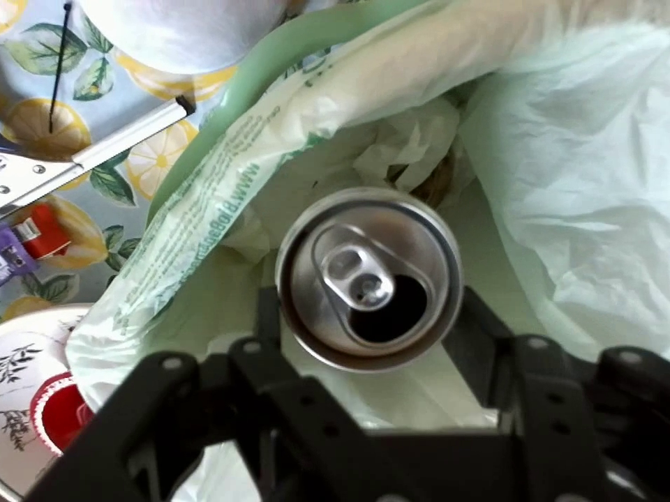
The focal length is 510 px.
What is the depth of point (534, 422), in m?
0.09
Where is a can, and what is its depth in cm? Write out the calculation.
Pixel: (370, 279)
Edge pixels: (350, 189), (389, 370)
Size in the image = √((389 - 350)² + (370 - 189)²) = 185 px
Physical size ≈ 5.7 cm
Depth = focal length × physical size / size in the image = 510 × 5.7 / 185 = 15.7 cm
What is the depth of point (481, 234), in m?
0.33
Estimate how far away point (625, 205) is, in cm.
21.4
